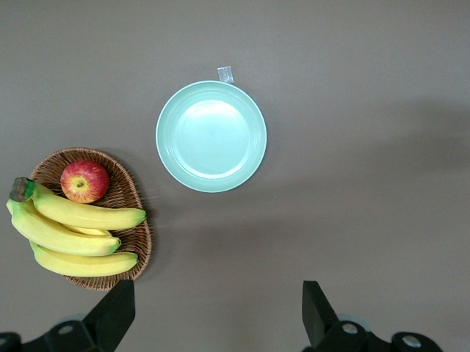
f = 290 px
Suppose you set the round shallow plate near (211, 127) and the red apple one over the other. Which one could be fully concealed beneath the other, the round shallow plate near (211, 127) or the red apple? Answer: The red apple.
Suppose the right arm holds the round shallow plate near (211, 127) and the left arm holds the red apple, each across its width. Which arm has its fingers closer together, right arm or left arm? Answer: Left arm.
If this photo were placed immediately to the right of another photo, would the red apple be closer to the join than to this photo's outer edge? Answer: Yes.
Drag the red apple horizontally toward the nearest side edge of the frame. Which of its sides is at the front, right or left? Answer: Left.
